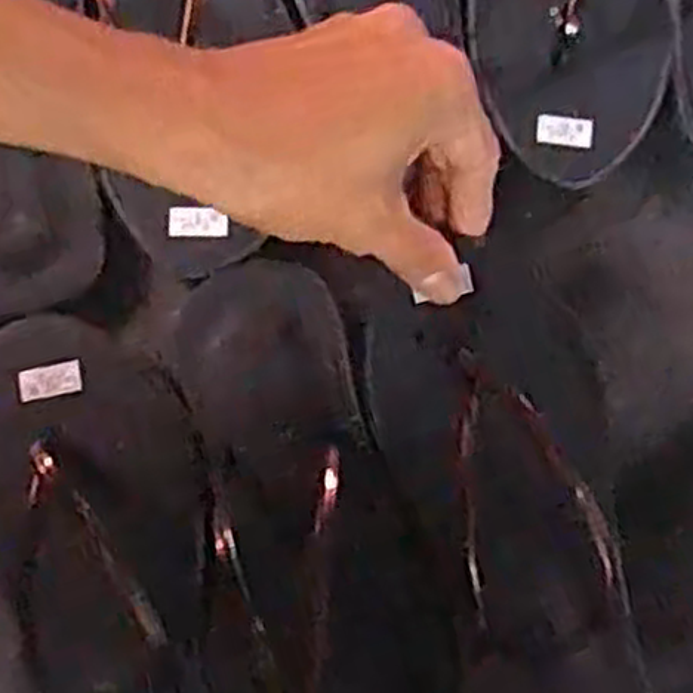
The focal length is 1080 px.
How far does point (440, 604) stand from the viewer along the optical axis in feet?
1.42

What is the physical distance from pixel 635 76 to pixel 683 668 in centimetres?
24.4

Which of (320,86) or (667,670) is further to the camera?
(667,670)

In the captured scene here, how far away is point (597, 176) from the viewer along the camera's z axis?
461mm

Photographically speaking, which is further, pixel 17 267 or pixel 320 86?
pixel 17 267

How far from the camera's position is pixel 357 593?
17.31 inches

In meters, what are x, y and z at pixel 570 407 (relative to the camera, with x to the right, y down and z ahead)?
(0.092, 0.025, 0.446)

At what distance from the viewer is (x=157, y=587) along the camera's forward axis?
449mm

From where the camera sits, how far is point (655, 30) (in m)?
0.46

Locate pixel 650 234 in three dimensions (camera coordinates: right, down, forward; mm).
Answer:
(132, -49, 464)

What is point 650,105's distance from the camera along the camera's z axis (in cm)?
46.2

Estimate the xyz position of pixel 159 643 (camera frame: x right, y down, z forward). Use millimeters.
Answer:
(-74, 116, 445)

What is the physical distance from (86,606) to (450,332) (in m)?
0.18

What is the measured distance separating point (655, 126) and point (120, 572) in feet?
0.96

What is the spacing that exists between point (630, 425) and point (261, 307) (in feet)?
0.53

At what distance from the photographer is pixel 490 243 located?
1.459 feet

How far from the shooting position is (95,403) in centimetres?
45.6

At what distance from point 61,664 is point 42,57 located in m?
0.25

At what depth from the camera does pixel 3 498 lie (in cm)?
45.6

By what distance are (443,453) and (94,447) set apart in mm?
143
